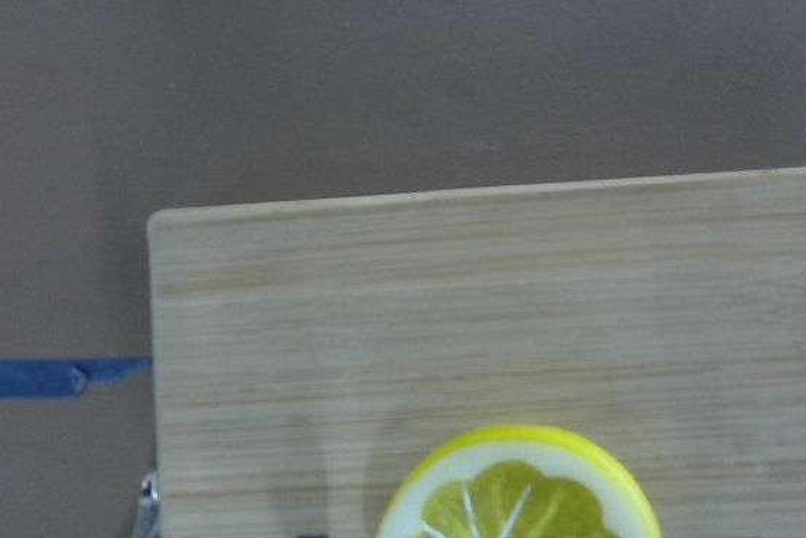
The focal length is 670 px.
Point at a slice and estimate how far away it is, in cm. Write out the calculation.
Location: (500, 480)
Edges: (405, 481), (634, 481)
Size in the image = 634 - 405 = 229 px
Actual size ≈ 4.7 cm
Depth = focal length × actual size / size in the image = 670 × 4.7 / 229 = 13.8 cm
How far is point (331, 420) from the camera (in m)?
0.156
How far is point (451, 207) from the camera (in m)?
0.158
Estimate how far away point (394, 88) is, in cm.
17.4
